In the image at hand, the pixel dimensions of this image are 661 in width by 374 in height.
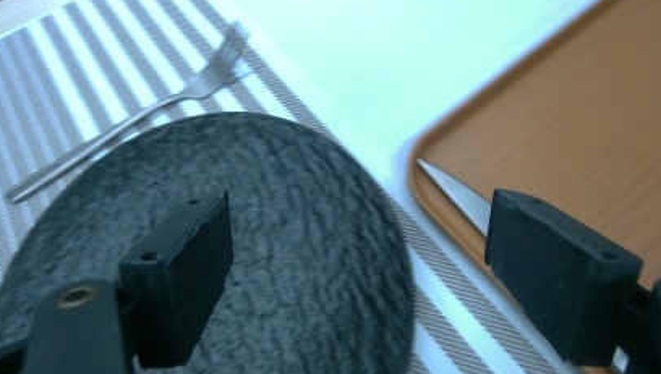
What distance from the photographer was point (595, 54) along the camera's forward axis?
0.23 metres

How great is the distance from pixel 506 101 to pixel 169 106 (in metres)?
0.23

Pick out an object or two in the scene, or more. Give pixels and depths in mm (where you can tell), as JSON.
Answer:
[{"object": "knife", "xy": [454, 191], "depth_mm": 193}, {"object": "plate", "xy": [235, 195]}]

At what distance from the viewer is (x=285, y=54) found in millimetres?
259

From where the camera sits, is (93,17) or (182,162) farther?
(93,17)

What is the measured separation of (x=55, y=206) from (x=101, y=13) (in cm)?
19.8

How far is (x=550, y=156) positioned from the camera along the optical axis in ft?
0.66

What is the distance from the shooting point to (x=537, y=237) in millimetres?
77

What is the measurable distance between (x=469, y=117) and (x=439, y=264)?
0.307 feet

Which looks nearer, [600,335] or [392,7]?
[600,335]

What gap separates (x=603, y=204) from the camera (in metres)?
0.18

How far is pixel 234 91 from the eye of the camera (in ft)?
0.81

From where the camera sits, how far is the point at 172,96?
0.814 ft

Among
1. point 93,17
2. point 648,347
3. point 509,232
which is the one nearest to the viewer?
point 648,347

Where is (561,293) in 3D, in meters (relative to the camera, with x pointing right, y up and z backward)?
(0.046, -0.021, -0.069)

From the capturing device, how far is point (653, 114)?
20.4 centimetres

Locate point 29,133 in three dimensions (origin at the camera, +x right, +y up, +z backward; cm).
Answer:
(-21.6, 3.8, -25.0)
